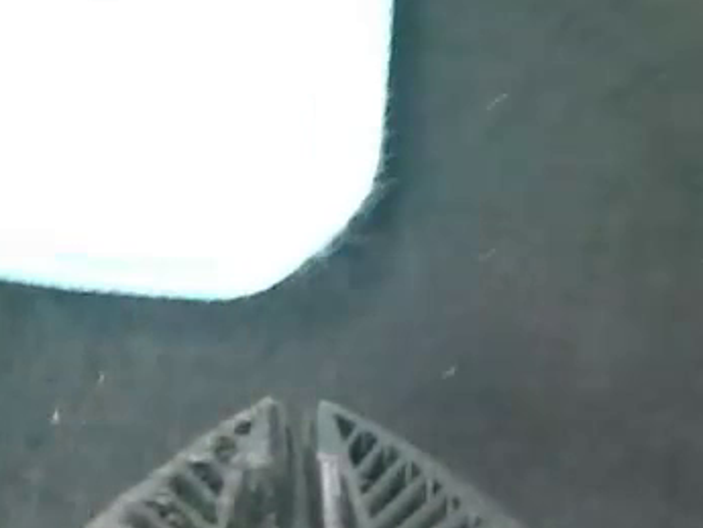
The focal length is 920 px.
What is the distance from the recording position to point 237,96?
0.597 ft

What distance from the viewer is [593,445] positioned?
18.9cm

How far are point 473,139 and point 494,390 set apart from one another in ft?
0.170

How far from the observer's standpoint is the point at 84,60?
179 mm

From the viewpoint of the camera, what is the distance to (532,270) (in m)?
0.191

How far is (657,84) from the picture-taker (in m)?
0.201

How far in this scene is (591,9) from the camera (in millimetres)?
200

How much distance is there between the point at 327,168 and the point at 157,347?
47 millimetres

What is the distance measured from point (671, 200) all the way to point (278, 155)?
8.5 cm

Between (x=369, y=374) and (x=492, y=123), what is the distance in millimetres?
58

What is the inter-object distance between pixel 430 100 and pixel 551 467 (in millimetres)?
79

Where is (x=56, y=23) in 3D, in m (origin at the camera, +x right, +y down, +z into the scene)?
(-0.056, -0.045, 0.179)

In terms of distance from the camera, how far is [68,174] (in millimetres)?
174

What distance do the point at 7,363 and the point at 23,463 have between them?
18 millimetres

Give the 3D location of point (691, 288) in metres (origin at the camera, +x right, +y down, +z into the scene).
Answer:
(0.073, 0.005, 0.197)

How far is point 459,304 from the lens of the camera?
187mm

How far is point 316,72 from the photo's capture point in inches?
7.27

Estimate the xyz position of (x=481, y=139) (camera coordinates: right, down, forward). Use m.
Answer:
(0.027, -0.026, 0.192)
